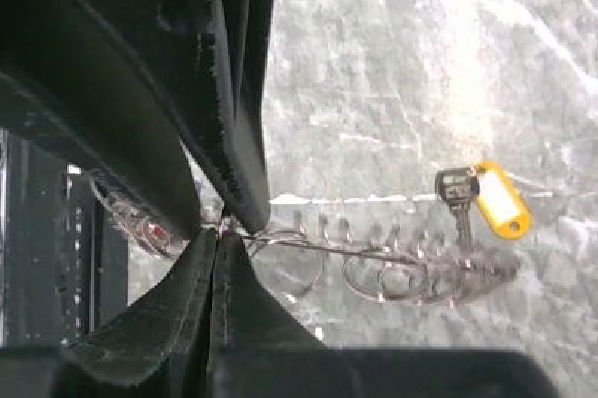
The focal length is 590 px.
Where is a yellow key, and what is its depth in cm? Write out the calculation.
Position in the image: (500, 203)
Endpoints: (476, 166), (520, 236)
Apparent size = sqrt((520 - 476)^2 + (236 - 166)^2) = 83 px
Physical size ≈ 4.8 cm
Distance = focal length * physical size / apparent size = 590 * 4.8 / 83 = 34.1 cm
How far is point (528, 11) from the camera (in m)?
0.36
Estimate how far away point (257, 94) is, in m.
0.15
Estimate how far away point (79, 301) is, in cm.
42.1
